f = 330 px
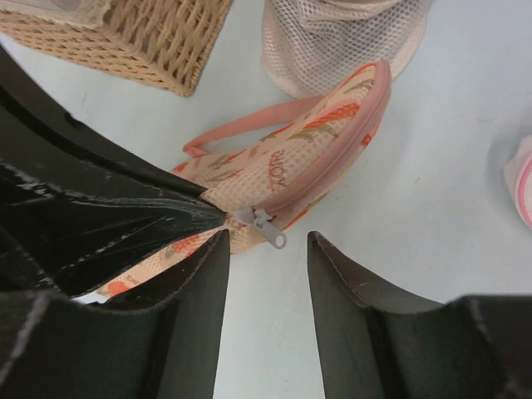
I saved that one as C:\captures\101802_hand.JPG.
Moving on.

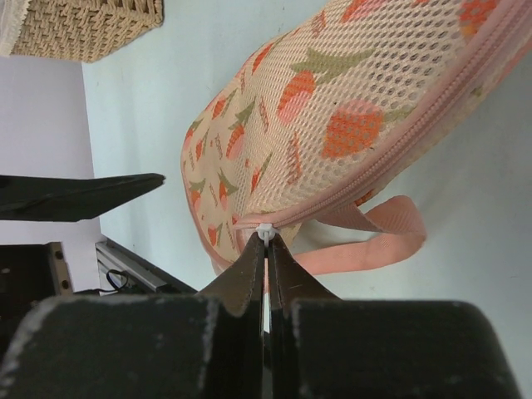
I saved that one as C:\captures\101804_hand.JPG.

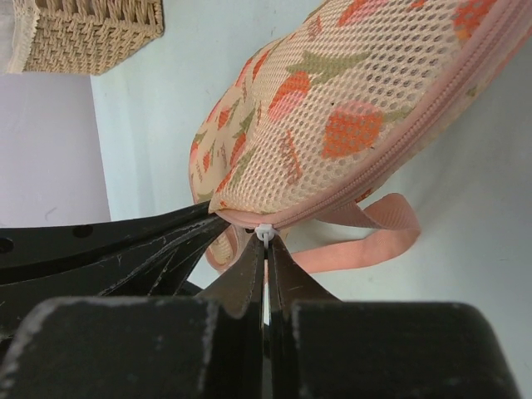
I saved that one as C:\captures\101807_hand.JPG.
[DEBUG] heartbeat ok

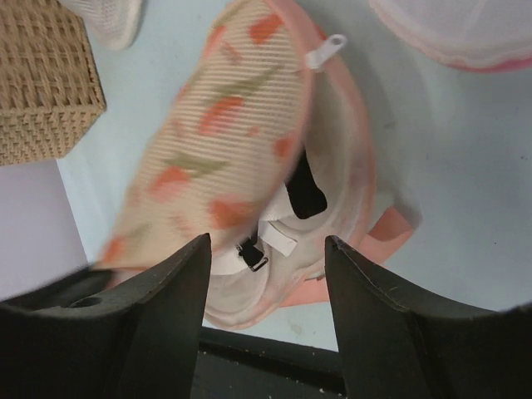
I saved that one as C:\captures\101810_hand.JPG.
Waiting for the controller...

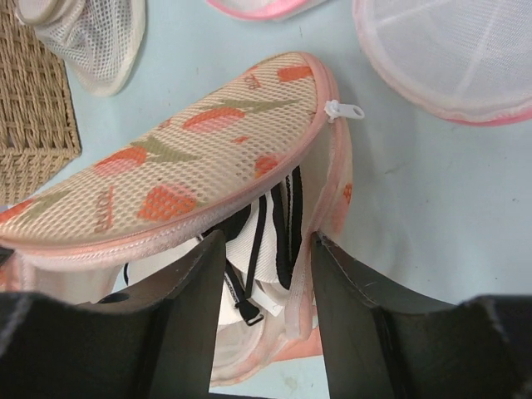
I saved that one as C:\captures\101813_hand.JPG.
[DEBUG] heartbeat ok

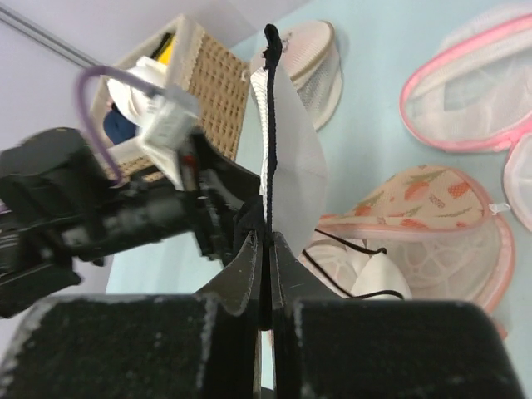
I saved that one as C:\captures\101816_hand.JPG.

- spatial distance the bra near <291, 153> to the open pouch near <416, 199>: 25.4 centimetres
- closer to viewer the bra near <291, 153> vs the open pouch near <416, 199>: The bra
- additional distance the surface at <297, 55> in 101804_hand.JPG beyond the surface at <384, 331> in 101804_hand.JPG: 12.5 centimetres
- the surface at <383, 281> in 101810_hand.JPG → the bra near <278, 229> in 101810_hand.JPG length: 16.8 centimetres
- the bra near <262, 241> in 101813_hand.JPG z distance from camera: 22.0 centimetres
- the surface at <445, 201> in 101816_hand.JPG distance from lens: 33.1 centimetres
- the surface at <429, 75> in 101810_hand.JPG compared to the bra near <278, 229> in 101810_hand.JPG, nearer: The surface at <429, 75> in 101810_hand.JPG
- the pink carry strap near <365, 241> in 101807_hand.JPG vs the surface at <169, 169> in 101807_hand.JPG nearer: The pink carry strap near <365, 241> in 101807_hand.JPG
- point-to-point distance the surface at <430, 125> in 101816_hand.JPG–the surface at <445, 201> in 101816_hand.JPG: 10.1 centimetres
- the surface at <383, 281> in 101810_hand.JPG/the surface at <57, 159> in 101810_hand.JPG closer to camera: The surface at <383, 281> in 101810_hand.JPG
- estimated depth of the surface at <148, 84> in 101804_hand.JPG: 46.4 centimetres
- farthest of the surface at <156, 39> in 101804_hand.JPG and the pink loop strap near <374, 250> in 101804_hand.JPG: The surface at <156, 39> in 101804_hand.JPG
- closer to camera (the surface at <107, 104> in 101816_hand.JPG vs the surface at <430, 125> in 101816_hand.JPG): The surface at <430, 125> in 101816_hand.JPG
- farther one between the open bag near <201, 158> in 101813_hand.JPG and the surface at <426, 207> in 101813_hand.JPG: The surface at <426, 207> in 101813_hand.JPG
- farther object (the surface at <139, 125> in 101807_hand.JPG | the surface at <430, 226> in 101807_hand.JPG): The surface at <139, 125> in 101807_hand.JPG
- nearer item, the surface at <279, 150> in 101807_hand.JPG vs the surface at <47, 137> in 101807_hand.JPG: The surface at <279, 150> in 101807_hand.JPG
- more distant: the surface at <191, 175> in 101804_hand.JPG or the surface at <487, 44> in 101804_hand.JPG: The surface at <191, 175> in 101804_hand.JPG
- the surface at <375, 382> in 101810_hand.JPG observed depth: 7.8 centimetres
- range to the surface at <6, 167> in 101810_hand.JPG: 76.8 centimetres
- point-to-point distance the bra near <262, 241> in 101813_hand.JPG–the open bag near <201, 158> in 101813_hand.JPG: 9.7 centimetres
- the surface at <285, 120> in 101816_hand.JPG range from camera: 15.0 centimetres
